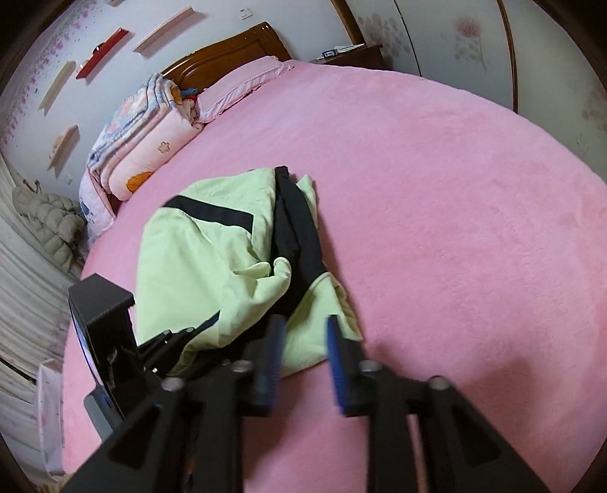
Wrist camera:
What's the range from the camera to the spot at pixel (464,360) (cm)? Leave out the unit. 12.9
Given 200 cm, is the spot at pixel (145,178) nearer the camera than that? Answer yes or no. yes
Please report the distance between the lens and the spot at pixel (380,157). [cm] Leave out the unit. 29.2
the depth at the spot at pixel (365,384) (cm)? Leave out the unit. 7.2
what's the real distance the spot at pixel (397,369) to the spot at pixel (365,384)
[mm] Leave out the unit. 99
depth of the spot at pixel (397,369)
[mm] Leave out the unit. 151
